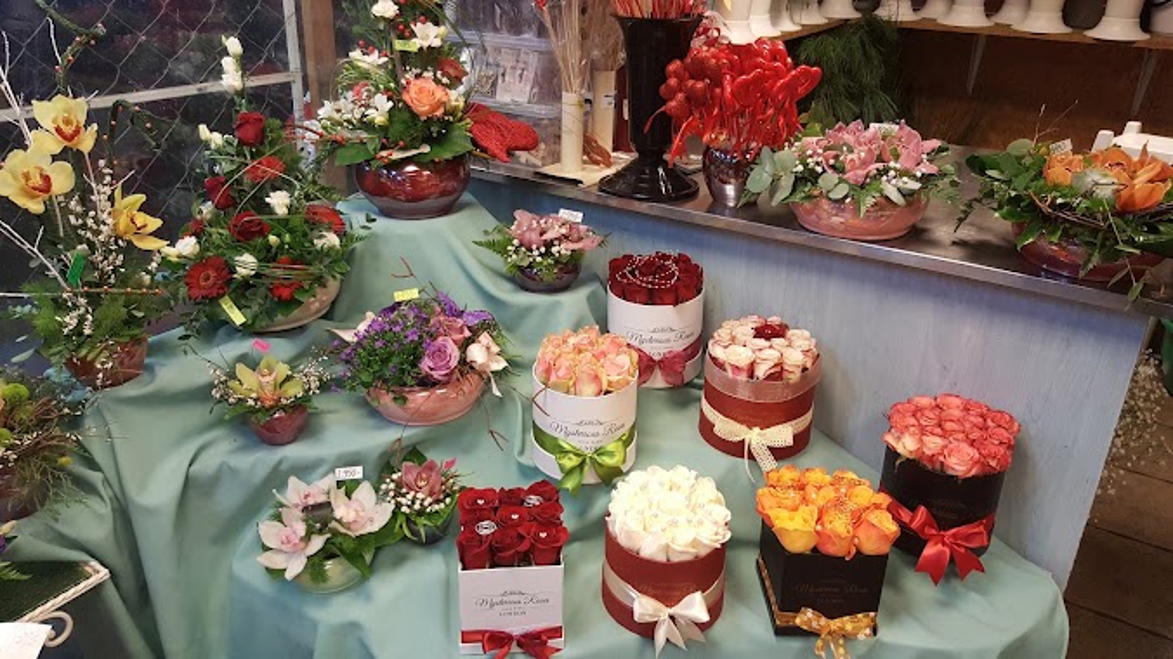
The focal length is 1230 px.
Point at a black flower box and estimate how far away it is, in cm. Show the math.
Pixel: (816, 583)
Edge pixels: (759, 578), (882, 588)
Size in pixels = sqrt((882 - 759)^2 + (588 - 578)^2) = 123 px
Physical size: about 16.1 cm
Depth = focal length * physical size / size in pixels = 1230 * 16.1 / 123 = 161.0 cm
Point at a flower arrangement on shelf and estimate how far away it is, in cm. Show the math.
Pixel: (261, 224)
Edge pixels: (233, 37), (271, 328)
Size in pixels = sqrt((271 - 233)^2 + (328 - 37)^2) = 293 px
Physical size: about 43.9 cm
Depth = focal length * physical size / size in pixels = 1230 * 43.9 / 293 = 184.3 cm
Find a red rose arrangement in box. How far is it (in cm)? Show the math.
Pixel: (946, 477)
Edge pixels: (939, 581), (950, 394)
Size in pixels = sqrt((950 - 939)^2 + (581 - 394)^2) = 187 px
Physical size: about 26.1 cm
Depth = focal length * physical size / size in pixels = 1230 * 26.1 / 187 = 171.7 cm
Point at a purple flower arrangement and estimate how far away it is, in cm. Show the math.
Pixel: (422, 345)
Edge pixels: (342, 358), (500, 333)
Size in pixels = sqrt((500 - 342)^2 + (358 - 333)^2) = 160 px
Physical size: about 23.4 cm
Depth = focal length * physical size / size in pixels = 1230 * 23.4 / 160 = 179.9 cm
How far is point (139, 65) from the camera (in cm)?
200.3
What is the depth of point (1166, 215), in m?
1.601
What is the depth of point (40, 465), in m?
1.619
